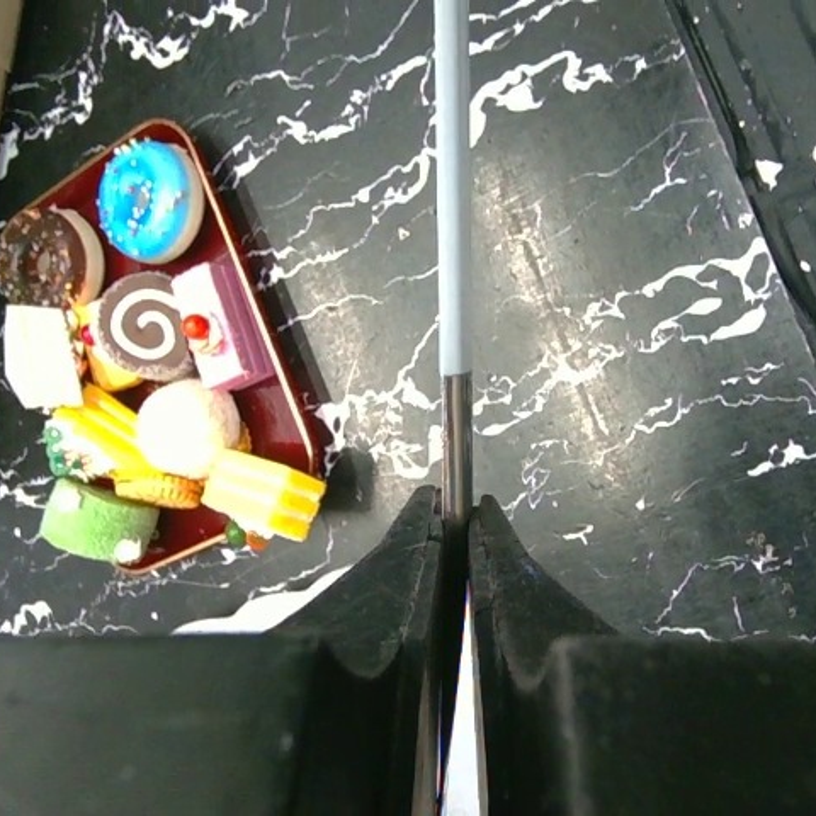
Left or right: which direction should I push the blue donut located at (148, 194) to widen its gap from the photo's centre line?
left
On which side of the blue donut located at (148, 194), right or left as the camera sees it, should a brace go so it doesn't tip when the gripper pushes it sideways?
left
